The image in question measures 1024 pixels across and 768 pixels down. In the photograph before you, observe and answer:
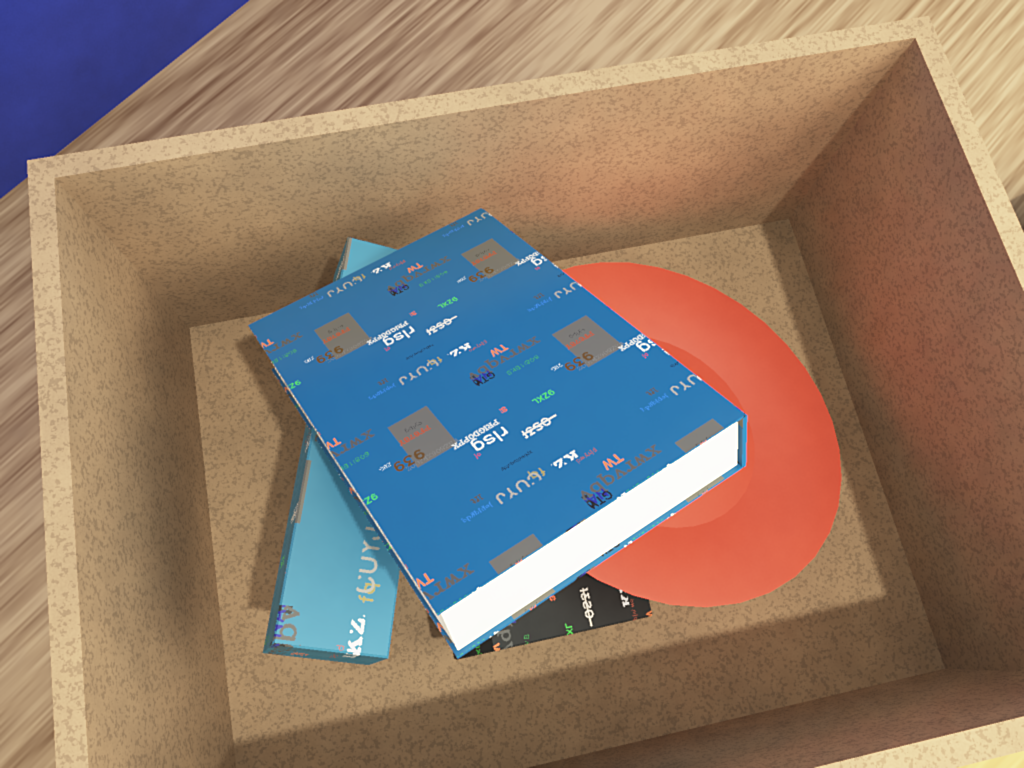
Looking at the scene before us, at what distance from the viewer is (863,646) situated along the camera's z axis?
0.462m

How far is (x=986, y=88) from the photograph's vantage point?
0.580 metres

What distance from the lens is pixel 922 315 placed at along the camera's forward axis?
1.370ft

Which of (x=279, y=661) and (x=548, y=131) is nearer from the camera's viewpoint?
(x=548, y=131)

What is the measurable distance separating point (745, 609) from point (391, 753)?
205 millimetres

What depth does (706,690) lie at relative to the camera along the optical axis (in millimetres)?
452

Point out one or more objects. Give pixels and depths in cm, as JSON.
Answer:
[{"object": "book", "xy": [496, 419], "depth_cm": 30.4}]

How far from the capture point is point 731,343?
1.589 feet

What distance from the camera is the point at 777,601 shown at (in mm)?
468

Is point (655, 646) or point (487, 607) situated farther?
point (655, 646)

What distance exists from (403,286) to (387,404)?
7.2cm

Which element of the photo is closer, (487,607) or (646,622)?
(487,607)

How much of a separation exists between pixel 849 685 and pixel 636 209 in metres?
0.286

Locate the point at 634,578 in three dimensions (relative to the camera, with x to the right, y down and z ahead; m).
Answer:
(0.056, 0.089, 0.387)

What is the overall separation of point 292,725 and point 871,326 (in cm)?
37.8

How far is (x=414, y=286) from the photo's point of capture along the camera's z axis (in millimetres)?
370

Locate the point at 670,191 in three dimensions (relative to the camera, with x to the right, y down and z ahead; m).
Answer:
(0.089, -0.108, 0.472)

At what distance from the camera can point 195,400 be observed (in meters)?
0.489
